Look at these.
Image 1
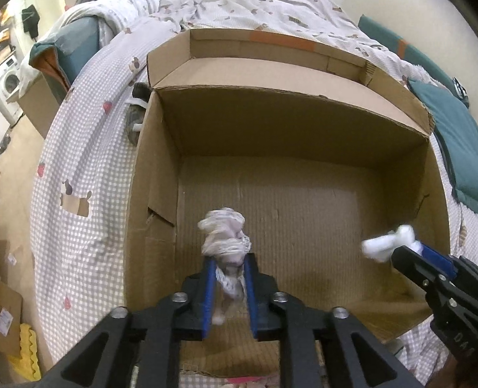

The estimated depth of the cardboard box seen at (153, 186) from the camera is 13 cm.
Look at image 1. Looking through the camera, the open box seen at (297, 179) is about 22 cm away.
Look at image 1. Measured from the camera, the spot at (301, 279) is 19 cm away.
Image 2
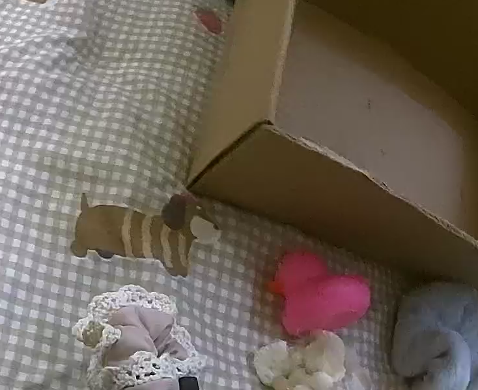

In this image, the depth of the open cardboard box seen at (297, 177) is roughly 16 cm.
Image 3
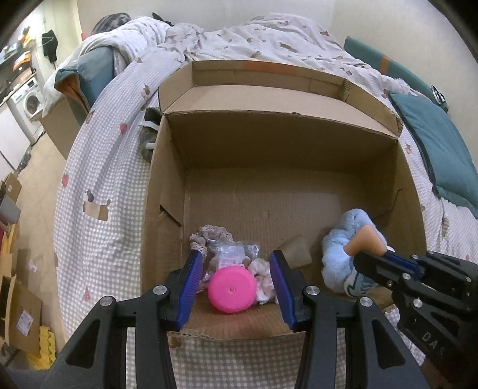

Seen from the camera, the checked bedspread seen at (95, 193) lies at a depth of 24 cm.
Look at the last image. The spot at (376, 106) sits 21 cm from the camera.
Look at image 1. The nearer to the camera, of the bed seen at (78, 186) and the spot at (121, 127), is the bed seen at (78, 186).
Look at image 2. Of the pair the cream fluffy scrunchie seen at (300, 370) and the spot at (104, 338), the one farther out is the cream fluffy scrunchie seen at (300, 370).
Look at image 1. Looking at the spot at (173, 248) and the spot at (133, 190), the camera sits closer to the spot at (133, 190).
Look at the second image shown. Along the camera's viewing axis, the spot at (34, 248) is 16 cm out.
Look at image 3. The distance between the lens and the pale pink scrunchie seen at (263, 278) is 18 cm.
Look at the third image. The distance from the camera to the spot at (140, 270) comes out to 11 cm.
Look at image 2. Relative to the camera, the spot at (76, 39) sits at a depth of 22 cm.
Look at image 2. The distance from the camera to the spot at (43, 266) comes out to 16 cm.
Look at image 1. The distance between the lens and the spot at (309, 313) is 7 cm.
